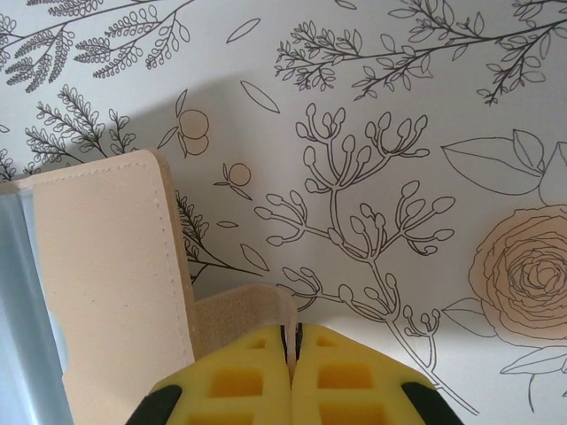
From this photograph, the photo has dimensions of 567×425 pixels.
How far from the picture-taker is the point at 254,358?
0.073m

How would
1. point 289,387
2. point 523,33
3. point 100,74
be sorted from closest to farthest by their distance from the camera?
point 289,387 < point 523,33 < point 100,74

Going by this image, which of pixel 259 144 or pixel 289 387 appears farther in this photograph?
pixel 259 144

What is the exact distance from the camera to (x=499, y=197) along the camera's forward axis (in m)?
0.091

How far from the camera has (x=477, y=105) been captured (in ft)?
0.290

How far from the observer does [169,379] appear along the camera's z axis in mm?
65

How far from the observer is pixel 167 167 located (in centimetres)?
9.1

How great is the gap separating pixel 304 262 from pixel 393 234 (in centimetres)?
2.7

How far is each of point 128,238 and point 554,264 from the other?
115 mm

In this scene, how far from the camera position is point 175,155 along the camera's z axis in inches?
4.16

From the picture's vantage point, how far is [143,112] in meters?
0.105

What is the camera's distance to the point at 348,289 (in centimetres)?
10.3

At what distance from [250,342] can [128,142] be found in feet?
0.236

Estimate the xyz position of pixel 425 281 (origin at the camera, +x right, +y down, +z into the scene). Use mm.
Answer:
(40, 20, 99)

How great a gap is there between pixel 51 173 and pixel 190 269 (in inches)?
1.94

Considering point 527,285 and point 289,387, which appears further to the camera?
point 527,285

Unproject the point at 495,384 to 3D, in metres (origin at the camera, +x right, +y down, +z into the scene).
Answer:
(0.061, 0.051, 0.100)

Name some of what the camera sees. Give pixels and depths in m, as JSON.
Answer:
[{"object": "card holder", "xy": [106, 266], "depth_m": 0.098}]
